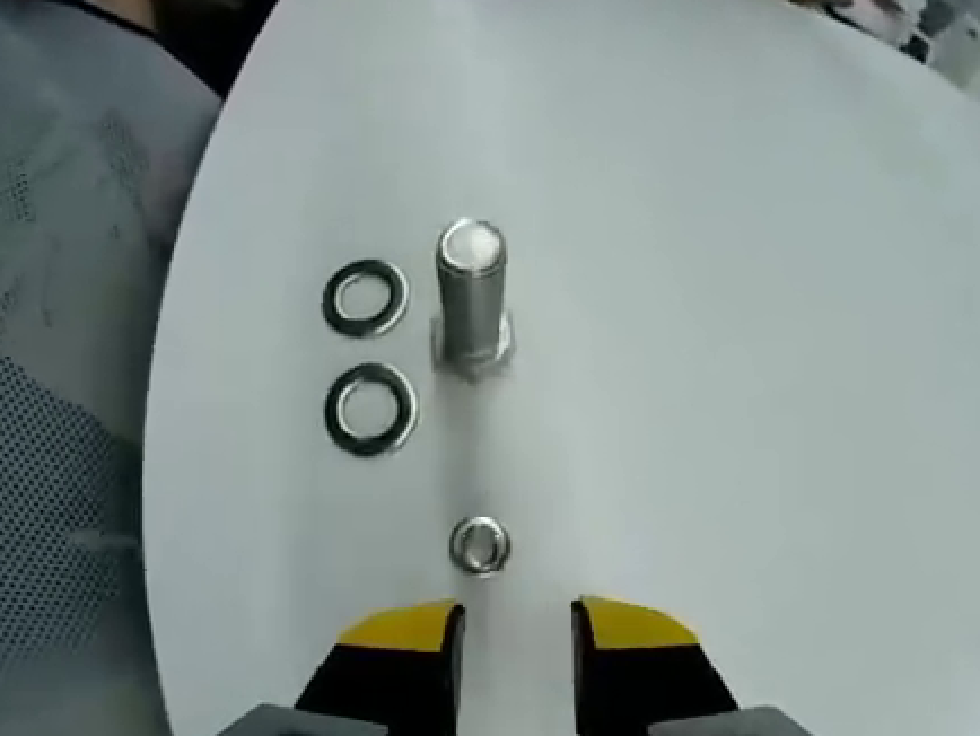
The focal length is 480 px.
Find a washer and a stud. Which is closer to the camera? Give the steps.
Washer: pixel (479, 545), depth ≈ 16.3 cm
Stud: pixel (470, 290), depth ≈ 12.7 cm
Compare the depths: 12.7 < 16.3
Closer to the camera: stud
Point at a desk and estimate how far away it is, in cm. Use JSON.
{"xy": [825, 301], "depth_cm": 20.2}
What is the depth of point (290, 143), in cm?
22.5
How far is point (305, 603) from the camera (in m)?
0.155
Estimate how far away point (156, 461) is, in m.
0.168
